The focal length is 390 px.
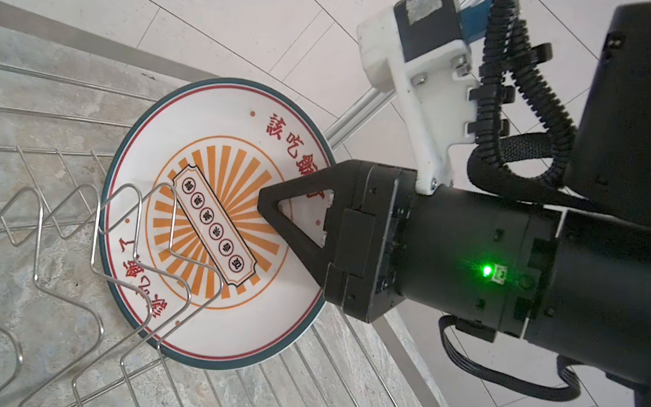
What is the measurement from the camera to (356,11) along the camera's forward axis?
63.8 cm

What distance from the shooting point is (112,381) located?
231 mm

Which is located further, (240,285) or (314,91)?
(314,91)

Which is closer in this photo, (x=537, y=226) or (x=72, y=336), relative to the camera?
(x=537, y=226)

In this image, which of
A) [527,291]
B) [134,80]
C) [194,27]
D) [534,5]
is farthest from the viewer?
[534,5]

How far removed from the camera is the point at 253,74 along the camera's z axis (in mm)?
627

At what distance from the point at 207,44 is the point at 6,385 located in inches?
18.42

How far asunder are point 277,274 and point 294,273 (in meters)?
0.012

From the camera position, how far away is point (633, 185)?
0.140 meters

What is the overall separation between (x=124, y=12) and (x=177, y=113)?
271mm

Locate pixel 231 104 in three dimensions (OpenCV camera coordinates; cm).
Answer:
(-6.7, -6.3, 26.2)

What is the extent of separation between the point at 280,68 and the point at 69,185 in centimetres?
43.0

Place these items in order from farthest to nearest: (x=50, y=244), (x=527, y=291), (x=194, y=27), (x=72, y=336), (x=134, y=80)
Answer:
(x=194, y=27) > (x=134, y=80) > (x=50, y=244) > (x=72, y=336) > (x=527, y=291)

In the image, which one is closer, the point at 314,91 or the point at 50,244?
the point at 50,244

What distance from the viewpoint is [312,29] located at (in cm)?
61.9

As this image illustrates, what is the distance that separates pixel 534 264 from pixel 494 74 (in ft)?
0.255

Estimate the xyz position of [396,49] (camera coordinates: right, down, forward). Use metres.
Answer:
(0.031, -0.068, 0.198)

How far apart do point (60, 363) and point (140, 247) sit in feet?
0.282

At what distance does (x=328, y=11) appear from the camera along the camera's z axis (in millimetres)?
609

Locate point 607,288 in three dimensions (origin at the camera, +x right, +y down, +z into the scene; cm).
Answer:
(9.8, 2.9, 15.6)

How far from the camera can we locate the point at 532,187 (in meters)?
0.182

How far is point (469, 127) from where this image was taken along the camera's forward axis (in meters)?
0.195

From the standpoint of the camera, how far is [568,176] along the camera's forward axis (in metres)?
0.156
